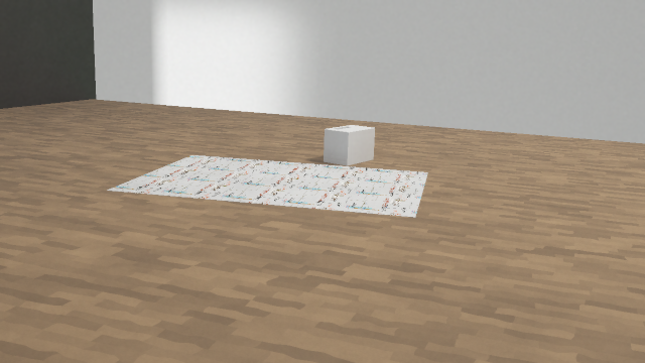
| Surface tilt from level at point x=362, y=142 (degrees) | 90 deg |
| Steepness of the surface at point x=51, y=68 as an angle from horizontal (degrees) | 90 deg |
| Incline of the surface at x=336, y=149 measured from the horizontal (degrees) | 90 deg |
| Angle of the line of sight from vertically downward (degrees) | 78 deg |
